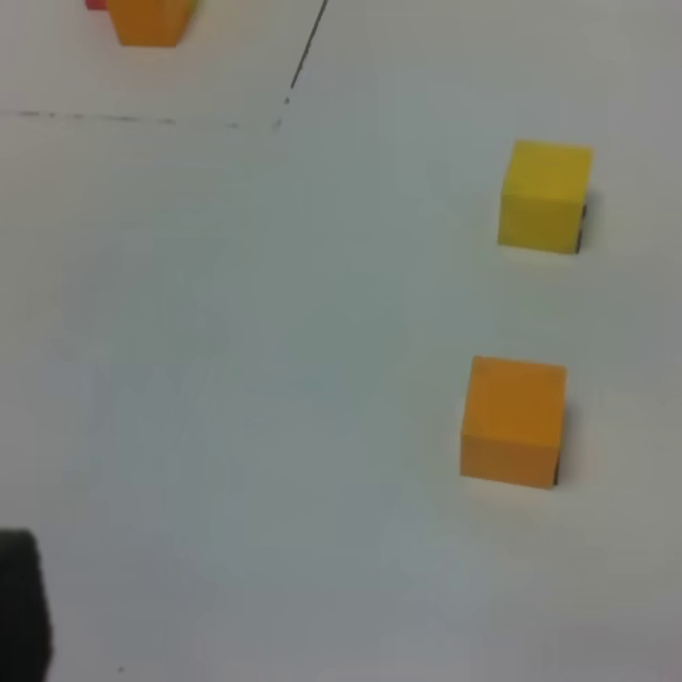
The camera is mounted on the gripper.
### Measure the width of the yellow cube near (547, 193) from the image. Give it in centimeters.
4 centimeters.

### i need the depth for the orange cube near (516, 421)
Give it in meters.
0.34 meters.

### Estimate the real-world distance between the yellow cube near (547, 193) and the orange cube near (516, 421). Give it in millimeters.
132 millimeters.

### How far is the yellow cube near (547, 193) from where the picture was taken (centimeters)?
42 centimeters.

